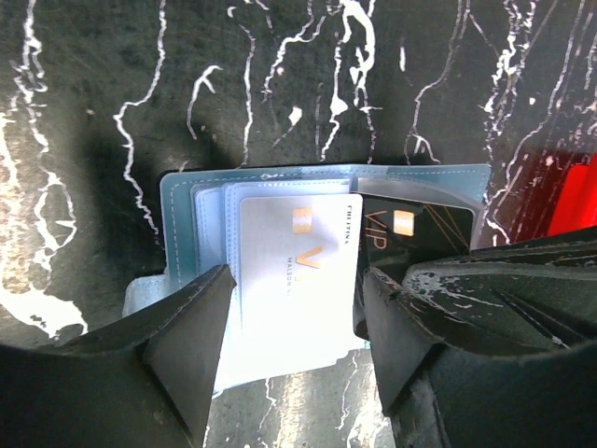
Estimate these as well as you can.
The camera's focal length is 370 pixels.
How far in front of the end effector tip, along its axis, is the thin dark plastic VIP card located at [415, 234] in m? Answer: 0.016 metres.
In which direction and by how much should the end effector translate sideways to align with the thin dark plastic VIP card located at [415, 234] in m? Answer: 0.051 metres right.
